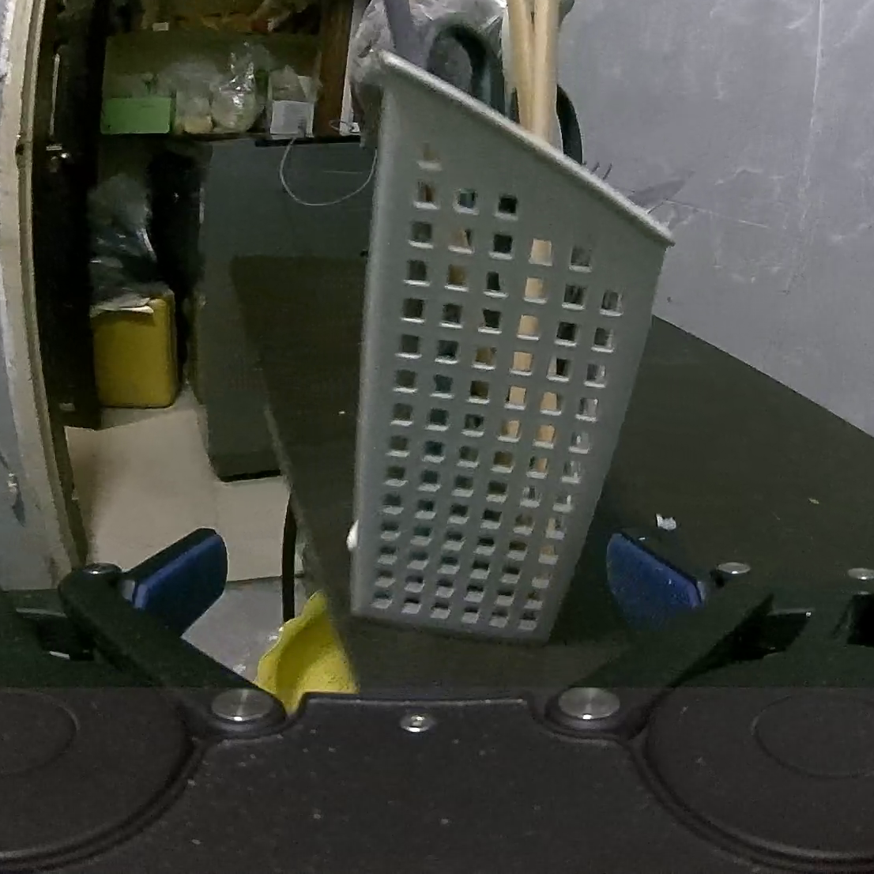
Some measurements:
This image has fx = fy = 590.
(1) If we cropped this photo down to only its left half, would the yellow container at (135, 348) still be in it?
Solution: yes
(2) Suppose a robot must pull the yellow container at (135, 348), not push it, so it ends up further off-centre in the image. Which side of the yellow container at (135, 348) should the gripper hold, right or left?
Solution: left
